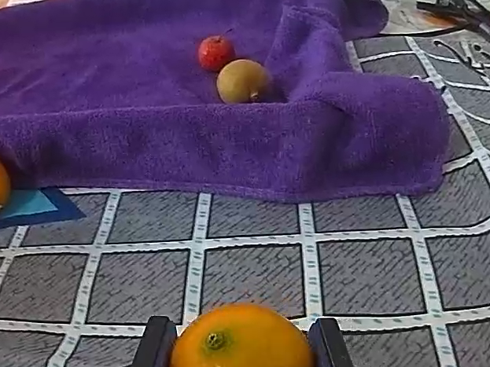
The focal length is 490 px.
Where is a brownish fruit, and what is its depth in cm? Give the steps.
Pixel: (243, 82)
Endpoints: (217, 81), (270, 81)
Apparent size = 270 − 217 = 53 px
Actual size ≈ 2.7 cm
Distance = focal length × actual size ÷ apparent size = 490 × 2.7 ÷ 53 = 25.0 cm
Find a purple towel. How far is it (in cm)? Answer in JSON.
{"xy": [99, 93], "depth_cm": 28.5}
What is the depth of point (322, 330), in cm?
10.5
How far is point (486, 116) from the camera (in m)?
0.235
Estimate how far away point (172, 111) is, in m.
0.198
